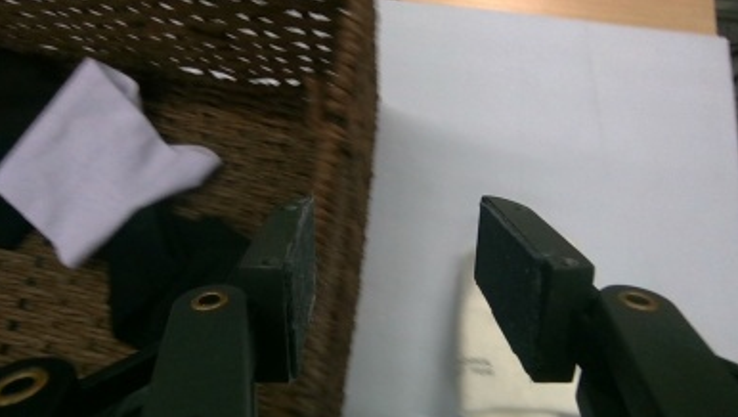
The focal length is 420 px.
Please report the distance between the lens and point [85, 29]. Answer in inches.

Approx. 9.8 inches

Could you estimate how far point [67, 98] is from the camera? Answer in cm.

Approx. 23.1 centimetres

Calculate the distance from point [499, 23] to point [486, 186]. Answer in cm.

Approx. 12.1 centimetres

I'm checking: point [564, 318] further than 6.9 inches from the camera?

No

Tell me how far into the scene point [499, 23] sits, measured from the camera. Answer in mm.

Approx. 283 millimetres

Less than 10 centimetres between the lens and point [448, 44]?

No

